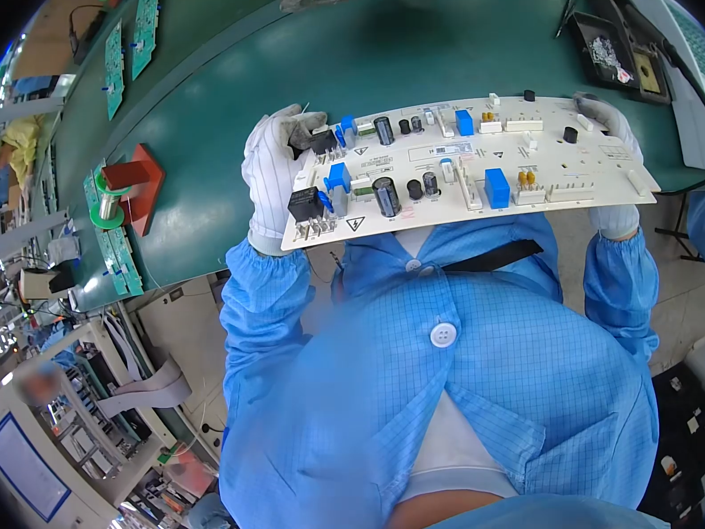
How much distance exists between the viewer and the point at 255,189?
9.48 inches

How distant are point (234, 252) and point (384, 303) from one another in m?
0.180

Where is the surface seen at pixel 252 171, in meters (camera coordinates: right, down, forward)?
(-0.093, -0.086, 0.231)

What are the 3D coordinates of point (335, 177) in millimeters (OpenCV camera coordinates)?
(-12, -59, 178)

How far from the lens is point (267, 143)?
0.723ft

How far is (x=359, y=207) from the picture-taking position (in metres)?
0.174

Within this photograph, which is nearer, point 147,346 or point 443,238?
point 443,238

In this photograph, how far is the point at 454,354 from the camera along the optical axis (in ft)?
0.605

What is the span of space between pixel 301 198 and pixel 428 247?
8.05 inches

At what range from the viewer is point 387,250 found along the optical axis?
37.1 cm

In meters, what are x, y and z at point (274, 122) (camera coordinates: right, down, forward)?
(-0.071, -0.128, 0.216)

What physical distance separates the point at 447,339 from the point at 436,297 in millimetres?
38

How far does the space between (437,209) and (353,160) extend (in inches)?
3.56

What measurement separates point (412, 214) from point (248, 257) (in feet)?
0.623

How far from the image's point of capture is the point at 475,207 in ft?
0.465

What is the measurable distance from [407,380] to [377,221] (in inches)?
4.47

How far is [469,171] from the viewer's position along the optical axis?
0.517 ft

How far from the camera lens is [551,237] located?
0.375m

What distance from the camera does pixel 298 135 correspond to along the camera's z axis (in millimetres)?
229
